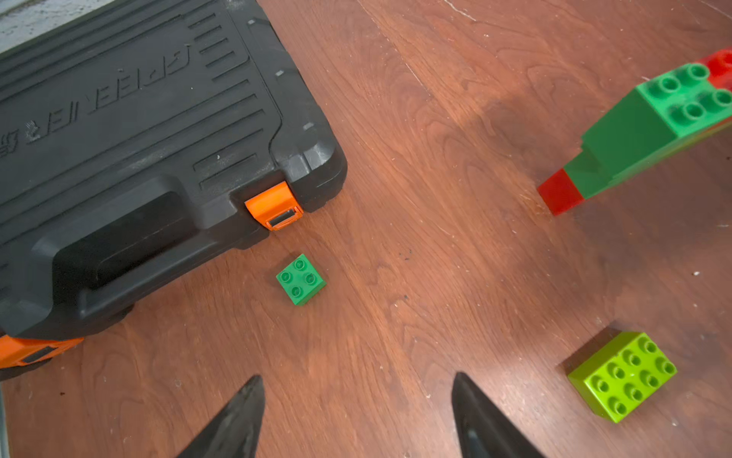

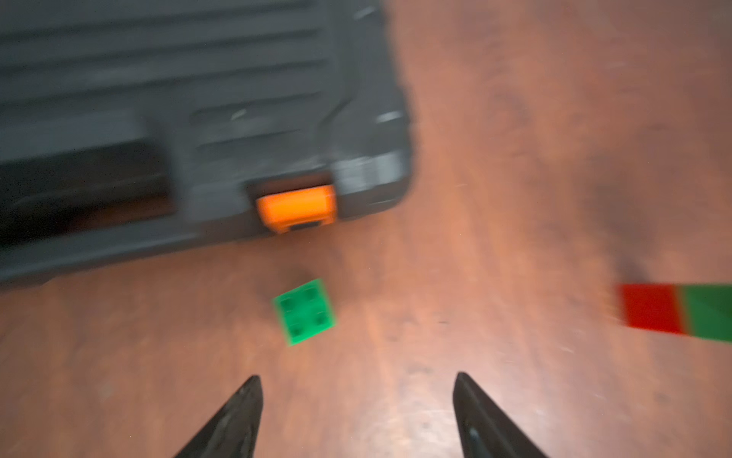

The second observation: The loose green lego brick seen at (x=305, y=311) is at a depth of 17 cm.
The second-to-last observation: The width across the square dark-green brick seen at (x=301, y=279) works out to 3 cm.
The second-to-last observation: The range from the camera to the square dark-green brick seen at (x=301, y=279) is 24 cm.
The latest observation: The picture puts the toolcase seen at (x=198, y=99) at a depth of 13 cm.
